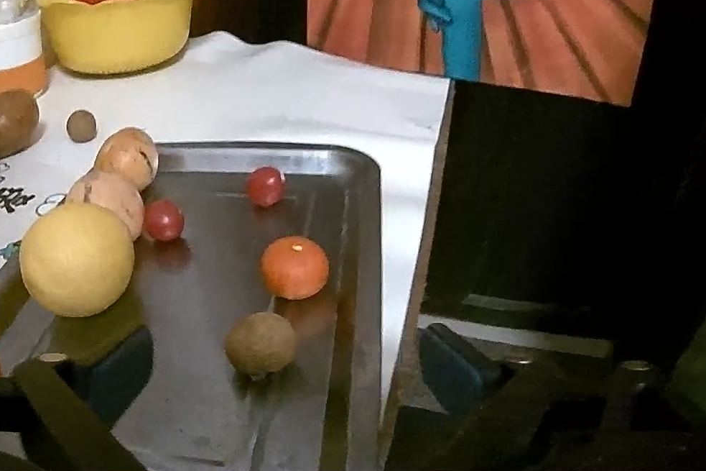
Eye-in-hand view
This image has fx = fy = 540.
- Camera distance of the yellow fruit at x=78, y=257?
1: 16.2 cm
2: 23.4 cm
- 2
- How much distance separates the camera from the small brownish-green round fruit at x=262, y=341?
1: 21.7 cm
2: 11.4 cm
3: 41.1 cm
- 1
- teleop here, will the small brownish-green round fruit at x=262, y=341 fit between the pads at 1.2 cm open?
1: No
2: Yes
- 1
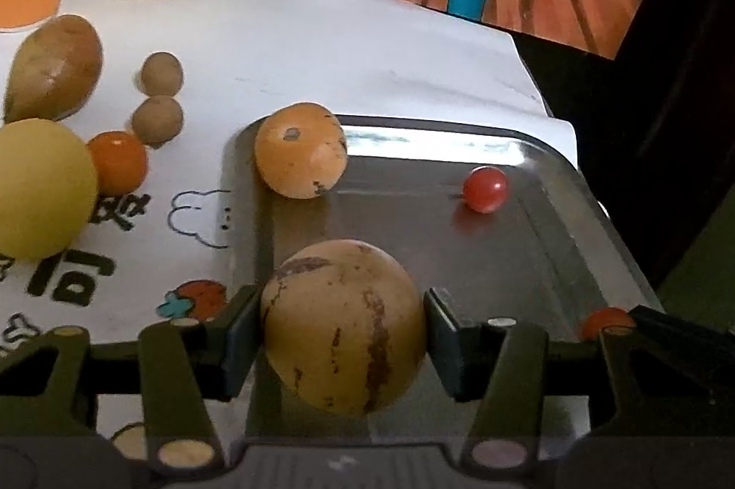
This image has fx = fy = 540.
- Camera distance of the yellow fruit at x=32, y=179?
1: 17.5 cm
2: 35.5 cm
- 1
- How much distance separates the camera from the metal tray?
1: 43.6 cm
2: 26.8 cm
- 2
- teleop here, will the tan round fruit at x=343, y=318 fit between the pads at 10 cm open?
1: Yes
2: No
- 1
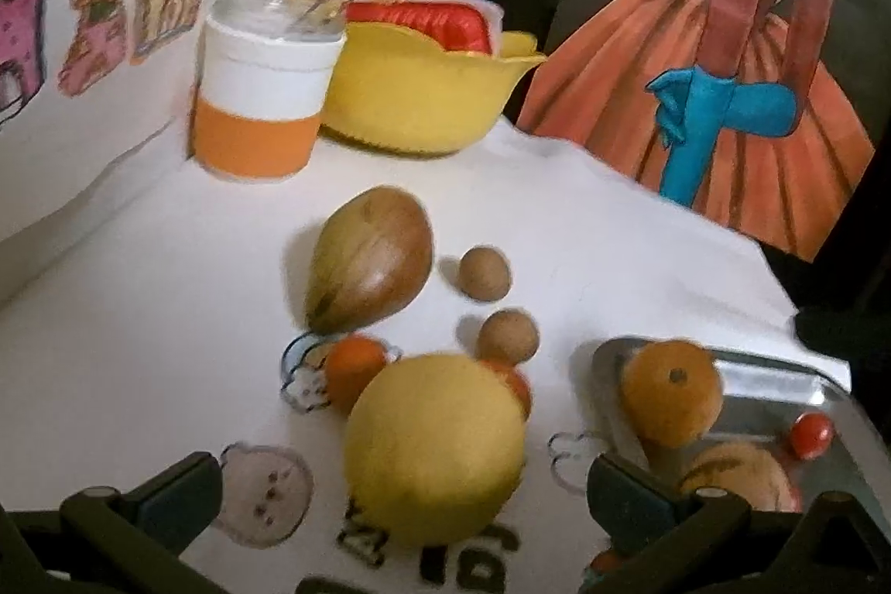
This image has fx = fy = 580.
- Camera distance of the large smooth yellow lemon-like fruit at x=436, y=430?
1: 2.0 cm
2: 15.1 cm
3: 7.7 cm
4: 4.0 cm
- 2
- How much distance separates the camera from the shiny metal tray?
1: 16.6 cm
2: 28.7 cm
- 2
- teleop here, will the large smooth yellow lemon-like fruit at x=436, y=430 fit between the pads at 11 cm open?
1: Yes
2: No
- 1
